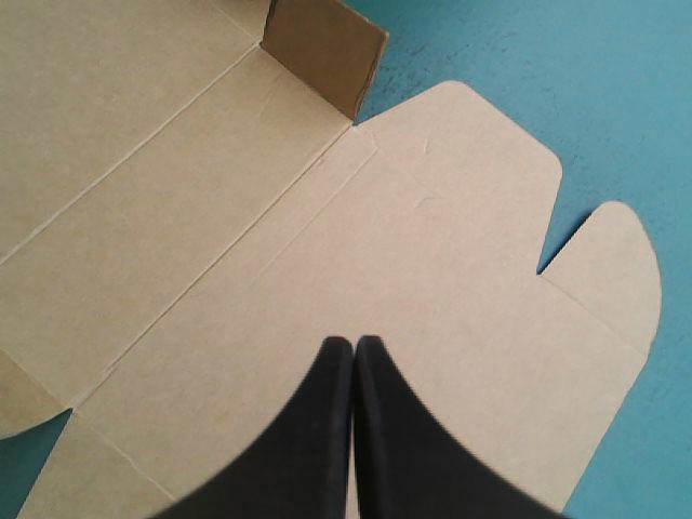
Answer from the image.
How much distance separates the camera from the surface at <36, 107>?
~15.2 inches
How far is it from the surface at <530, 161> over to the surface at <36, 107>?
~14.9 inches
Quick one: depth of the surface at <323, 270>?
~15.1 inches
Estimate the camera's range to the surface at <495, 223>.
~16.5 inches
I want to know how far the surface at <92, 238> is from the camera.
~14.3 inches
